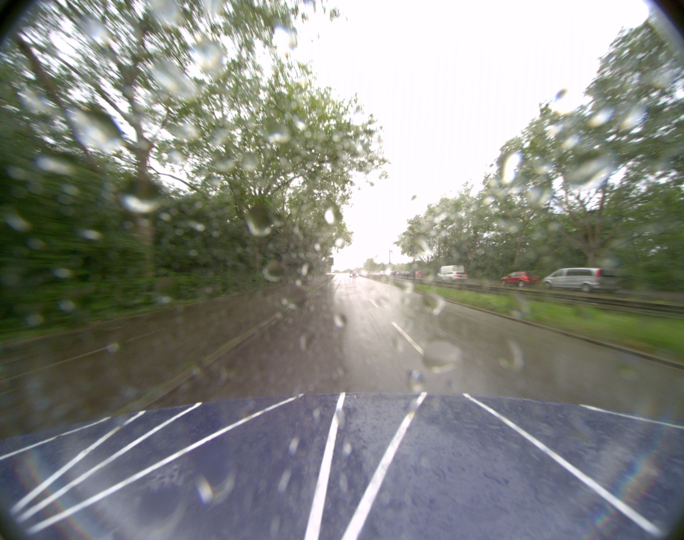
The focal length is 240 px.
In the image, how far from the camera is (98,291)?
643cm

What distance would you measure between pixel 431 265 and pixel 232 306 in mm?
61169

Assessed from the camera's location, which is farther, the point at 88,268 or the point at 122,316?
the point at 122,316

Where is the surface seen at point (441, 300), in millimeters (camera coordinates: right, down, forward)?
(4905, 1406, 12027)

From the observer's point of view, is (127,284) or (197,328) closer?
(197,328)

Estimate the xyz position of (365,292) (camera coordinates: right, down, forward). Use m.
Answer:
(1.68, 1.45, 18.14)

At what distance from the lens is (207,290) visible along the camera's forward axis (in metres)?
12.0

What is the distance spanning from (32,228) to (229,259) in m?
9.56

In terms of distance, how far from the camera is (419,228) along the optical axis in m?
55.8

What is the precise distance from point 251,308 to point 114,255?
15.1 feet

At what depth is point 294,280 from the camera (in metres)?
32.1

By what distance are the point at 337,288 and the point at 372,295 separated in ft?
23.0

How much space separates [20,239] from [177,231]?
583cm

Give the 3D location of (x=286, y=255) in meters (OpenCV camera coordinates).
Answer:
(-6.27, -1.93, 26.65)

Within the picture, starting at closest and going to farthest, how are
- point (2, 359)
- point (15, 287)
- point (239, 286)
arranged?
point (2, 359) < point (15, 287) < point (239, 286)

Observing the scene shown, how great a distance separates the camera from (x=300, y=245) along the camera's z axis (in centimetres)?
3379

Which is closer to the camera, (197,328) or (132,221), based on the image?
(197,328)

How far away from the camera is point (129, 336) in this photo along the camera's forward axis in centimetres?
578

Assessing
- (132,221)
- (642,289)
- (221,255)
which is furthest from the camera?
(642,289)

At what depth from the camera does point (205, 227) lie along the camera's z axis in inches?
471

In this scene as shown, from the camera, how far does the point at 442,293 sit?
512 inches

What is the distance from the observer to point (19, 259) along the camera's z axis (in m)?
4.88

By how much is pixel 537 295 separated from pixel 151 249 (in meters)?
19.8
